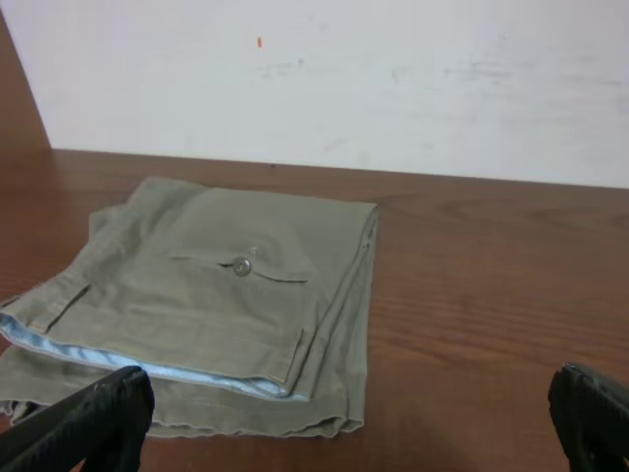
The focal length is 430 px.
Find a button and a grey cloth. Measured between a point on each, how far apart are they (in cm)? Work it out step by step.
Button: pixel (240, 262), depth: about 37.1 cm
Grey cloth: pixel (243, 332), depth: about 30.4 cm
Offset across the image: about 5.0 cm
Depth offset = 37.1 - 30.4 = 6.7 cm
Total distance = sqrt(offset across the image^2 + depth offset^2) = sqrt(5.0^2 + 6.7^2) = 8.4 cm
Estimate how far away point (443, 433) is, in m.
0.27
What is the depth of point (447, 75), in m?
0.53
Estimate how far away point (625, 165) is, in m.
0.57
